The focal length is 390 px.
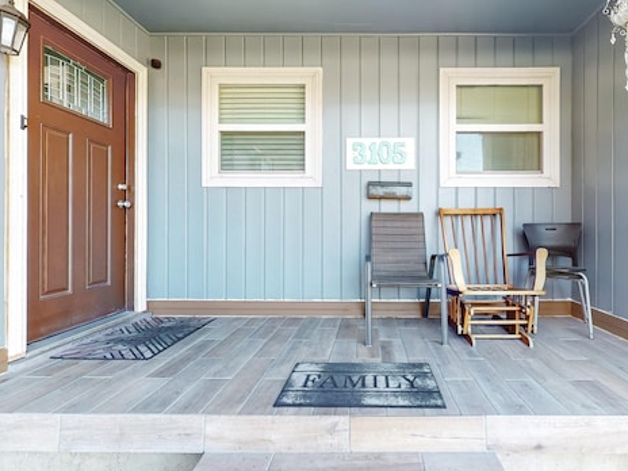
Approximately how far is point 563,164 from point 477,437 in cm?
258

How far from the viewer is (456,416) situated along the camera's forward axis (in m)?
1.46

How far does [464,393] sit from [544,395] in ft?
1.11

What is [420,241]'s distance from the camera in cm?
306

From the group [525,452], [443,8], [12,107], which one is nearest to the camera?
[525,452]

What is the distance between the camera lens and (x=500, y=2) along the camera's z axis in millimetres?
2599

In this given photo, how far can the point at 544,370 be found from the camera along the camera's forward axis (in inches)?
75.0

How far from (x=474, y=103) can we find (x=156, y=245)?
294 centimetres

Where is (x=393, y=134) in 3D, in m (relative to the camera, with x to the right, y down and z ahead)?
(0.68, -0.85, 3.22)

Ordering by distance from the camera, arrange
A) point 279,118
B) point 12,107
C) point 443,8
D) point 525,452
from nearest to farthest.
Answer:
point 525,452
point 12,107
point 443,8
point 279,118

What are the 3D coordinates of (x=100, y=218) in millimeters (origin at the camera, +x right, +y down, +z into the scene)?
(-1526, -129, 3073)

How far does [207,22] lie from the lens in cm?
319

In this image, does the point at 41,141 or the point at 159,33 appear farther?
the point at 159,33

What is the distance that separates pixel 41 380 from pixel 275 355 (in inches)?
43.1

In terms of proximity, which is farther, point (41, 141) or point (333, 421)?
point (41, 141)

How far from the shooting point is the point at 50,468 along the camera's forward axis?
179cm

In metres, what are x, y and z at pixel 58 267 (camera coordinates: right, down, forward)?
(-1.59, 0.20, 2.72)

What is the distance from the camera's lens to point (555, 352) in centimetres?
218

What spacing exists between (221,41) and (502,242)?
288 cm

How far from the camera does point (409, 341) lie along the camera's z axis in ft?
8.20

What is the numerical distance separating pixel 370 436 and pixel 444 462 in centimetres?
28

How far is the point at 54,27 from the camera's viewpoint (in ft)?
8.53

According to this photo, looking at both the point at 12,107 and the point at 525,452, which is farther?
the point at 12,107
